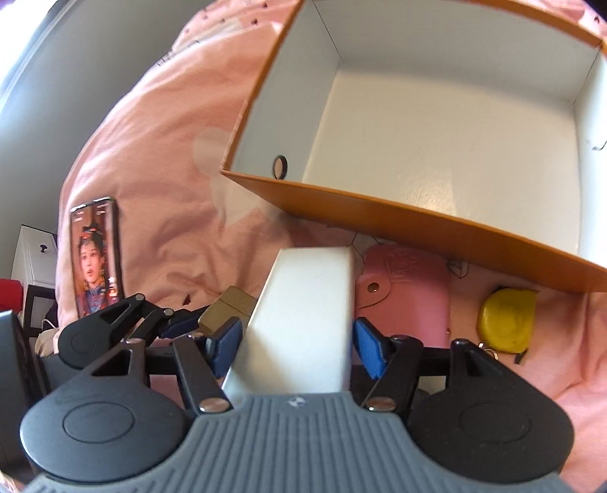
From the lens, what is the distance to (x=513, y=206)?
205 mm

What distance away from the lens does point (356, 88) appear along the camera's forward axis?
0.918 feet

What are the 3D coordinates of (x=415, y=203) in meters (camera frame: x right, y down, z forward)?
(0.107, -0.048, 0.245)

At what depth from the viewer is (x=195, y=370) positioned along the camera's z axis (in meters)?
0.071

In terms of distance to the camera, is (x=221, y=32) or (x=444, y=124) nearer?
(x=444, y=124)

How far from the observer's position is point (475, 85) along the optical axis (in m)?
0.226

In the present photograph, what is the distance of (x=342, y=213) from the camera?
0.667ft

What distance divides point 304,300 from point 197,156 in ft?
0.631

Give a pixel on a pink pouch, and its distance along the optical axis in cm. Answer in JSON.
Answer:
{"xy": [410, 300], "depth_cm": 20.4}

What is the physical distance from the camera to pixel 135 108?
24.8 centimetres

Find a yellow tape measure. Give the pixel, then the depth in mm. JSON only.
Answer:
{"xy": [507, 319], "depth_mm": 184}

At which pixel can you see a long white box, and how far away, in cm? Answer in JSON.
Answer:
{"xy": [307, 315], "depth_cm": 13.5}

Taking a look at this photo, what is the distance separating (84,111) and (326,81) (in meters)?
1.185

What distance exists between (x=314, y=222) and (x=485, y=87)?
9.76 inches

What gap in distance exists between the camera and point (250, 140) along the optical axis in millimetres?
189

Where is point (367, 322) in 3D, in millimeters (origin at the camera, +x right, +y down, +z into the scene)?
(31, 30, 124)

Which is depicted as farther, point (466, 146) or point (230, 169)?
point (466, 146)

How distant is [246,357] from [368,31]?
323 mm

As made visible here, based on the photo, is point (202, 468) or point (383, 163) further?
point (383, 163)

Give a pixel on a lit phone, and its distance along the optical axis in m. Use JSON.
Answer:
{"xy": [97, 258], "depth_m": 0.233}

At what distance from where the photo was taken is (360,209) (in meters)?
0.176
